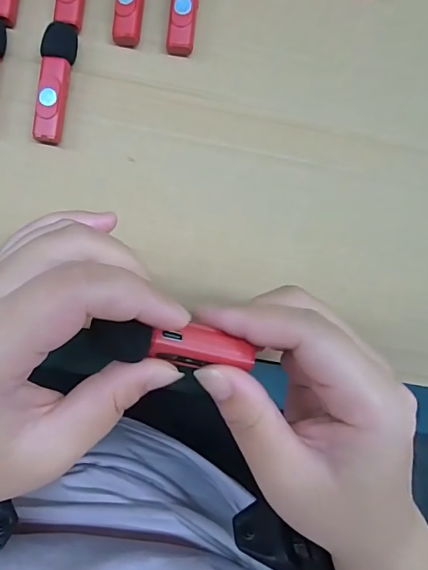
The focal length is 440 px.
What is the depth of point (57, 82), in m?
0.24
